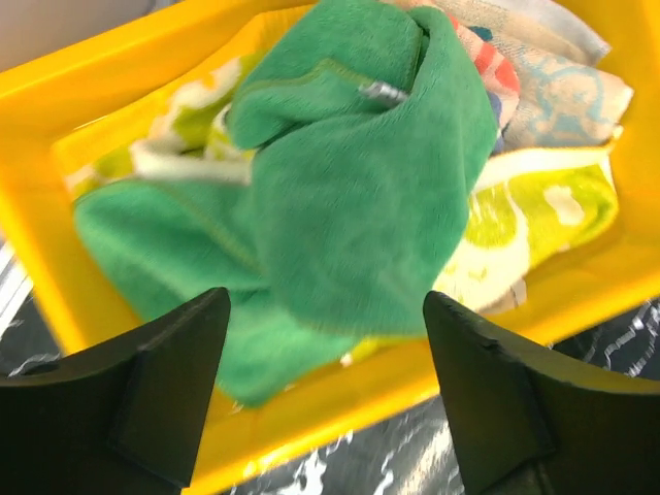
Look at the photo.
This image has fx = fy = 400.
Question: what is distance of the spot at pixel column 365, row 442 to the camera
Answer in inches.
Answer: around 11.7 inches

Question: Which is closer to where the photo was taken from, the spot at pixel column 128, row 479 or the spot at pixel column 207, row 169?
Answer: the spot at pixel column 128, row 479

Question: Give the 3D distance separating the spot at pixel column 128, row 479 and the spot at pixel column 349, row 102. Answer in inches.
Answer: around 6.0 inches

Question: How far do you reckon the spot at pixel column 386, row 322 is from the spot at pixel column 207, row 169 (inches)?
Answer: around 4.8 inches

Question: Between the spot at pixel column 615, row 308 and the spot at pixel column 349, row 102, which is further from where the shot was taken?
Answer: the spot at pixel column 615, row 308

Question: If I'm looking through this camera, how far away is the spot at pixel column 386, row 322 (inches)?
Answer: around 7.1 inches

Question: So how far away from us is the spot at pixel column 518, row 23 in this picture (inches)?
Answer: around 9.4 inches

